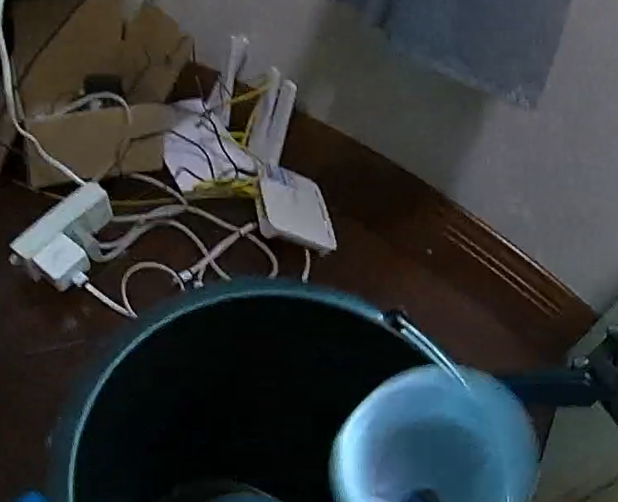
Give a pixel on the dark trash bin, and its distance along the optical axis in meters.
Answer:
(99, 424), 0.225 meters

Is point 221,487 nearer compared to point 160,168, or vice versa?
point 221,487

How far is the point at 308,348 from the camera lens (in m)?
0.326

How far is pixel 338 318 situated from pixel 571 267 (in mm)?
581

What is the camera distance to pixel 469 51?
0.486 m

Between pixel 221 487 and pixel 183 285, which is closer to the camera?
pixel 221 487

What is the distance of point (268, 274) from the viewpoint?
0.649 m

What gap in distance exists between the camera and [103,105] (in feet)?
2.517

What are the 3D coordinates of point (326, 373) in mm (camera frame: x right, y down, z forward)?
(13, 82, 337)

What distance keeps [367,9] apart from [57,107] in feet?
1.698

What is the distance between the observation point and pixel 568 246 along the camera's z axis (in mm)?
718

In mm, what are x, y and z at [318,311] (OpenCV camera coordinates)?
(6, 36, 306)

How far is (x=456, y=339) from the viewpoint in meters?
0.681

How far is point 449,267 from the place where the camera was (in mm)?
783

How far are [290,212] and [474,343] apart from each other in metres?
0.314

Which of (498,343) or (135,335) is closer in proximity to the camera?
(135,335)

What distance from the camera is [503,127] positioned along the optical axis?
69.2 centimetres

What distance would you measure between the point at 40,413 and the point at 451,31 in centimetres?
57.0
